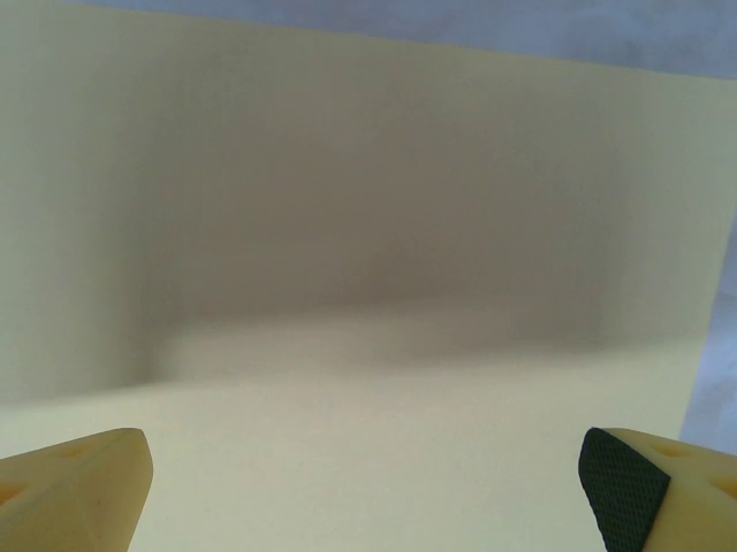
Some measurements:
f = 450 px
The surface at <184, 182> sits 4.0 inches from the camera.
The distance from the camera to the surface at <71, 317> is 4.2 inches.
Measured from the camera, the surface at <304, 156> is 4.1 inches away.
